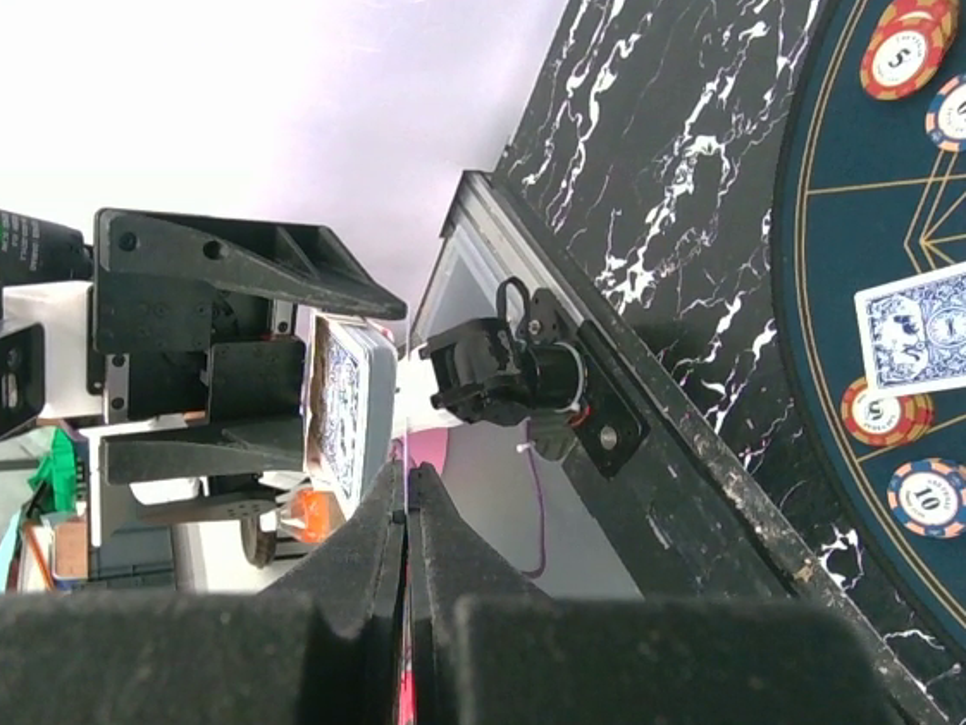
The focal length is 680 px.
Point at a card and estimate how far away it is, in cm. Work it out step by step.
Position in the image: (910, 317)
Endpoints: (909, 278), (925, 392)
Size in pixels = √((925 − 909)² + (392 − 278)²) = 115 px
Actual size ≈ 6.3 cm
Distance = focal length × actual size / size in pixels = 680 × 6.3 / 115 = 37.3 cm
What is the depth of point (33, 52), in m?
0.58
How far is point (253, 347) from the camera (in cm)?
32.3
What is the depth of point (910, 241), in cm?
36.9
